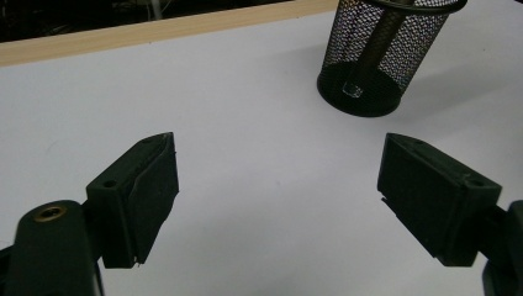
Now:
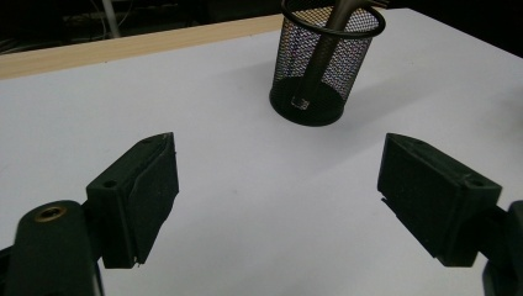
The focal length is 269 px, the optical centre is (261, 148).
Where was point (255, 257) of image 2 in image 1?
[298, 256]
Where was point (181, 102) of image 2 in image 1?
[224, 86]
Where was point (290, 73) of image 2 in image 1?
[344, 56]
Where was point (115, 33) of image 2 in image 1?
[158, 18]
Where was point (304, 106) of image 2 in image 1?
[356, 94]
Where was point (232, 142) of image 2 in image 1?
[275, 130]
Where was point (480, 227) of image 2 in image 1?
on the gripper
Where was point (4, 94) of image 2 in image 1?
[57, 73]
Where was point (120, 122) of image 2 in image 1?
[162, 104]
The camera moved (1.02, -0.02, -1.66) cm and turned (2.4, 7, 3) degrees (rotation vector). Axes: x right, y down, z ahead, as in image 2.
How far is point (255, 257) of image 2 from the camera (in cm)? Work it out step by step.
Match in image 1: (298, 256)
Lens distortion: small
Corrected for the turn = (298, 256) rotated by (-2.4, -7, -3) degrees = (271, 267)
Shift in x = 271 - 255 = 16 px
Pixels from centre = 271 - 261 = 10 px
Depth = (focal length * move right - pixels from centre * move ahead) / shift = (269 * 1.02 - 10 * (-1.66)) / 16 = (274.38 - (-16.6)) / 16 = 290.98 / 16 = 18.2 cm
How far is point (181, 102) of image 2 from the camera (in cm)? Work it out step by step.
Match in image 1: (224, 86)
Lens distortion: small
Corrected for the turn = (224, 86) rotated by (-2.4, -7, -3) degrees = (187, 99)
Shift in x = 187 - 181 = 6 px, too small to triangulate
Estimated depth: about 27.9 cm
